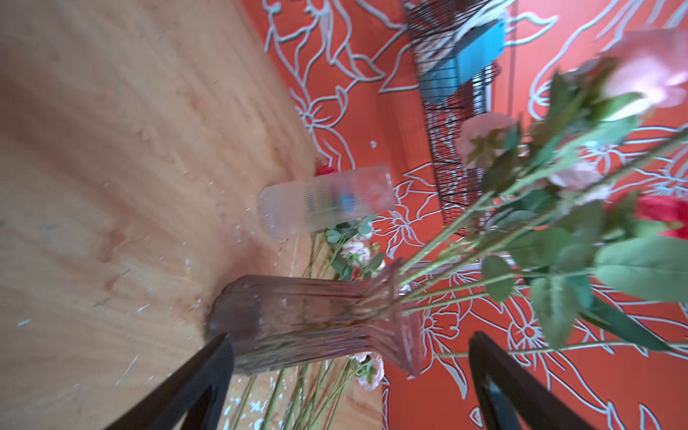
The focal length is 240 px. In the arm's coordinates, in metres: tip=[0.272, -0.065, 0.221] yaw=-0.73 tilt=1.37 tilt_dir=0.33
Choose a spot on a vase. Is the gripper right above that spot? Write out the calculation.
Vase: pixel (292, 321)
Where the gripper would land: (55, 360)
Offset right in the image ≈ 0.117 m
Offset up in the image ≈ 0.031 m
Image right, in the arm's axes = (cos(yaw), sin(yaw)) = (cos(-0.73), sin(-0.73)) = (0.745, -0.667)
Image up, in the arm's axes = (-sin(yaw), cos(yaw)) = (0.667, 0.745)
Move = offset right · image right + offset up · image up = 0.117 · (0.745, -0.667) + 0.031 · (0.667, 0.745) = (0.108, -0.055) m
New position = tip + move = (0.272, -0.065) + (0.108, -0.055) = (0.380, -0.120) m
Length of the move = √(0.108² + (-0.055)²) = 0.121 m
Lined up (within 0.02 m)? 0.121 ≥ 0.02, so no
